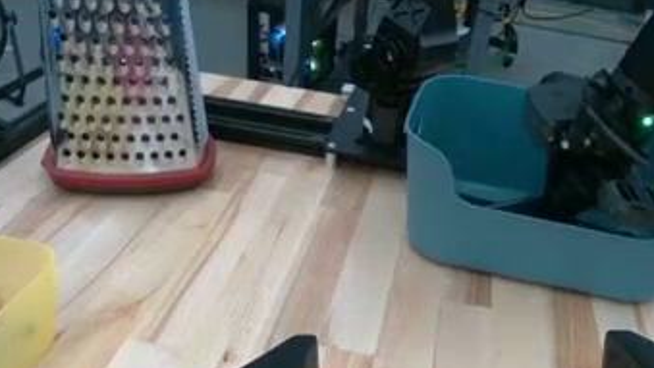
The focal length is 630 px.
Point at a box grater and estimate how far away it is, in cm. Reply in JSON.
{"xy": [128, 120], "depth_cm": 56.5}
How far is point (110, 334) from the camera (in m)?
0.451
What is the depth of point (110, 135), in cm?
56.7
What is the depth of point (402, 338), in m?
0.489
